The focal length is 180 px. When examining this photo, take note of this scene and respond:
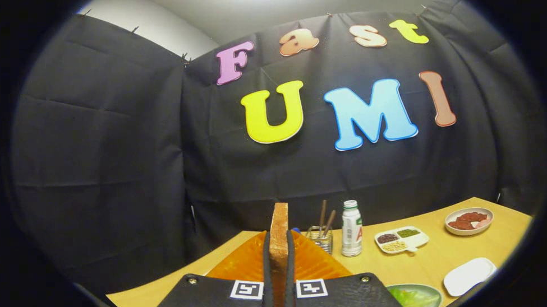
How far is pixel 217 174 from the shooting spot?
893 mm

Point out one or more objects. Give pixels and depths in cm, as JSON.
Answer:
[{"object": "bread slice", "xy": [280, 241], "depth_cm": 11.6}]

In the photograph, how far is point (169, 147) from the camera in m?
0.935

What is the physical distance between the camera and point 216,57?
104.3 cm

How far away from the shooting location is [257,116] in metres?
0.849

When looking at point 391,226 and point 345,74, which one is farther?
point 345,74

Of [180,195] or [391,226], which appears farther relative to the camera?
[180,195]

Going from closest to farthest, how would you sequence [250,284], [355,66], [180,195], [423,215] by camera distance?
[250,284], [423,215], [355,66], [180,195]

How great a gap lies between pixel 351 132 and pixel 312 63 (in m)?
0.443

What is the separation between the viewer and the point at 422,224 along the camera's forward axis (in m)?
0.459

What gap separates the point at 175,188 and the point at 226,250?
52.6cm

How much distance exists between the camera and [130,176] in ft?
2.224

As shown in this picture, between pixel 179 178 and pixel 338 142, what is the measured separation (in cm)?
86.5

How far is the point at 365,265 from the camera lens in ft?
1.149

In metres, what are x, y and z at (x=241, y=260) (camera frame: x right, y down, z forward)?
(-0.019, 0.071, 0.089)

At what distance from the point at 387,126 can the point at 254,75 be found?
713 millimetres

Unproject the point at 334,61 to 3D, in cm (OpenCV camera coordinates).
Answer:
(28.4, -50.5, 74.0)

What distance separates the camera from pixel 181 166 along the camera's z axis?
0.984 m
